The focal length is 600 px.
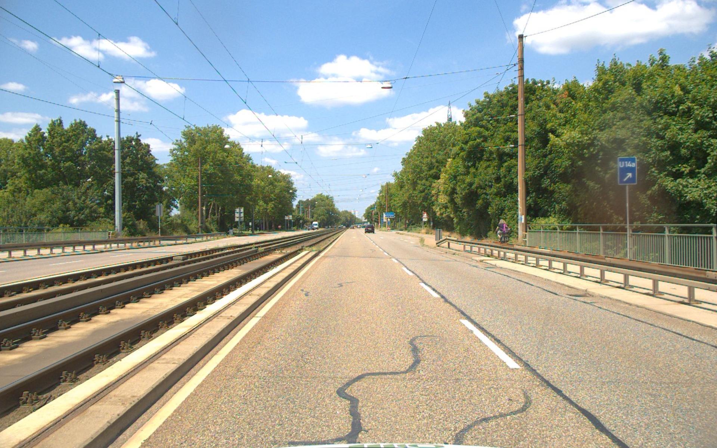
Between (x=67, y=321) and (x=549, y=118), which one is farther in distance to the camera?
(x=549, y=118)

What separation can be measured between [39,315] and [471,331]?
21.9 feet

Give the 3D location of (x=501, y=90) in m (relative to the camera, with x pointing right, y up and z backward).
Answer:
(12.42, 11.20, -54.61)

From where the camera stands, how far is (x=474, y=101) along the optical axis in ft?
177

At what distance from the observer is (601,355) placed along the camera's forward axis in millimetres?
7054

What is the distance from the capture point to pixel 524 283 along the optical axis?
50.4ft

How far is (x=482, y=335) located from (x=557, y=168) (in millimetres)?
25666

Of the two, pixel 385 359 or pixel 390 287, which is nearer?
pixel 385 359

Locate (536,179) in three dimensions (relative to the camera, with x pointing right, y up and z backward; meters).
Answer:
(10.17, 2.30, -35.74)

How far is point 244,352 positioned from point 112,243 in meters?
37.4

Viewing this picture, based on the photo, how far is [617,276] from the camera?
1592 centimetres

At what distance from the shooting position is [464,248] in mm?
33749

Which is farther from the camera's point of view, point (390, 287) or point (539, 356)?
point (390, 287)

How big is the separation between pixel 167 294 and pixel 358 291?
4.01m

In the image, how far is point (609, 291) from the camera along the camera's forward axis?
1294 centimetres

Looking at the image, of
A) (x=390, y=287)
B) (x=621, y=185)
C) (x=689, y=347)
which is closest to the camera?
(x=689, y=347)

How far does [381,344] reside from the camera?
7.48 m

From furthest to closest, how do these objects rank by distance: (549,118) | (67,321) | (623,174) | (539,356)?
(549,118) > (623,174) > (67,321) > (539,356)

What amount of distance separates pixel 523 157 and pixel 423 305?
26.9m

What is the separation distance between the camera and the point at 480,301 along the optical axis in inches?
464

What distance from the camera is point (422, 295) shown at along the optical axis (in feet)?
40.9

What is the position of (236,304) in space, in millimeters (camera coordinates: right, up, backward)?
(-2112, -1329, -9984)

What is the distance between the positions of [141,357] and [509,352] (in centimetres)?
414
